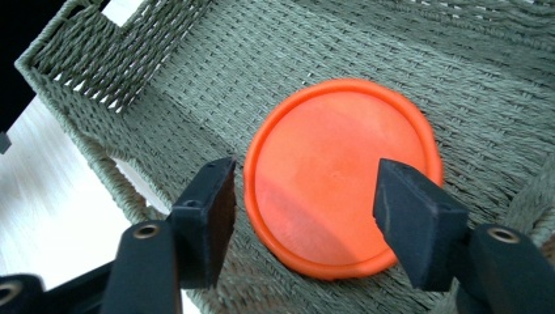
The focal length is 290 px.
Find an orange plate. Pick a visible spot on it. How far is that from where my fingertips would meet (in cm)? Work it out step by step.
Where the fingertips would meet: at (299, 173), depth ~ 11.2 cm
Orange plate: at (346, 123), depth ~ 22.3 cm
Forward = object depth - fingertip depth = 22.3 - 11.2 = 11.1 cm
Right of the fingertips ~ 4.5 cm
Down from the fingertips ~ -3.3 cm
Distance = sqrt(forward**2 + right**2 + down**2) = sqrt(11.1**2 + 4.5**2 + (-3.3)**2) = 12.4 cm
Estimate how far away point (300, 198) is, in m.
0.219
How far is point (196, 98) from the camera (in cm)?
32.0
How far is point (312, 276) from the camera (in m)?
0.201
